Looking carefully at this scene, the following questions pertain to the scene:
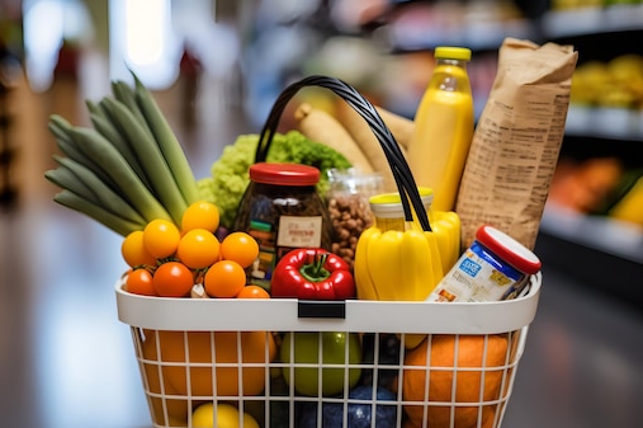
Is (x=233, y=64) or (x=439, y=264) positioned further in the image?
(x=233, y=64)

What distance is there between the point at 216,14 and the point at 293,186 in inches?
735

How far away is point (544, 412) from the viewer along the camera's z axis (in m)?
1.82

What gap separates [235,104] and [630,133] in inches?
582

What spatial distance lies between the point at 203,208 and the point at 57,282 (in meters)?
2.48

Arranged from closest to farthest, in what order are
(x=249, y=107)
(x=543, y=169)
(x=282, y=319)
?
1. (x=282, y=319)
2. (x=543, y=169)
3. (x=249, y=107)

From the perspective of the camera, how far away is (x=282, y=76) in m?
7.89

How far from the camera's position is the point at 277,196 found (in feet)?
2.81

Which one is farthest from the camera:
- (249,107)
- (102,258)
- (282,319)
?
(249,107)

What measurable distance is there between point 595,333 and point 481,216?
1.85 m

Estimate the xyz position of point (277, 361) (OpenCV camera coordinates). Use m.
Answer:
(-0.05, 0.15, 0.78)

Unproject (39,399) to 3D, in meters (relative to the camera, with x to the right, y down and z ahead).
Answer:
(-0.70, 0.46, 1.88)

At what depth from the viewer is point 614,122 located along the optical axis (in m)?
3.38

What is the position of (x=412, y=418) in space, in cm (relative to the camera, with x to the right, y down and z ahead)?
(9, 21, 76)

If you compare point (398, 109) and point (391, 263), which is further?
point (398, 109)

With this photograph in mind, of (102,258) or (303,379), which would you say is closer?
(303,379)

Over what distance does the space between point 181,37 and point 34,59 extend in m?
3.73

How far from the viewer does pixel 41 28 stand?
53.4ft

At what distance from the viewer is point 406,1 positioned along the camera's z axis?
21.2 feet

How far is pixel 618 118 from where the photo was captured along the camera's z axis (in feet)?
11.0

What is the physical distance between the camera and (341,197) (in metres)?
0.98

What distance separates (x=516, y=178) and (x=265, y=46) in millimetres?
9787

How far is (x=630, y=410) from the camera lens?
6.24 ft
